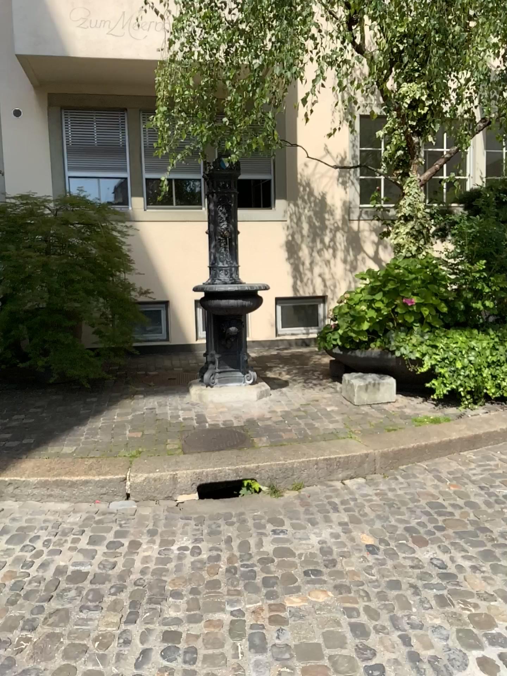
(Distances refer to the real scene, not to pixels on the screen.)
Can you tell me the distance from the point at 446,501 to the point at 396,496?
0.28 metres

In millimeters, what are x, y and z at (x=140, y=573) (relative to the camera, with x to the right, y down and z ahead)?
(-506, 1047, 2496)

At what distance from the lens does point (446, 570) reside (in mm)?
2459

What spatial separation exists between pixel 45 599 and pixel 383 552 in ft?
4.89

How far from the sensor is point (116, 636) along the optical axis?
206 centimetres

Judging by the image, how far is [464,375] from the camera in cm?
458

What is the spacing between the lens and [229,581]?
7.97 ft

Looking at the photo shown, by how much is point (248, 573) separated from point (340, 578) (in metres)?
0.40

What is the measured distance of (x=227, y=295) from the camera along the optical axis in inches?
182

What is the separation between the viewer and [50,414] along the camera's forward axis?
4605 millimetres

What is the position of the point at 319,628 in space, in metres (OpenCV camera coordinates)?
(0.24, 1.08, 2.08)

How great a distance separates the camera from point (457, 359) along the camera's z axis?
181 inches

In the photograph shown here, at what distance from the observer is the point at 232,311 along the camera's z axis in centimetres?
467

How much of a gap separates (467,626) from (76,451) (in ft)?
9.03

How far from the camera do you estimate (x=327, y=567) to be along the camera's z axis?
8.23 ft

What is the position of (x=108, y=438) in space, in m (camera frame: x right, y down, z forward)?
(-1.08, 0.75, 4.16)
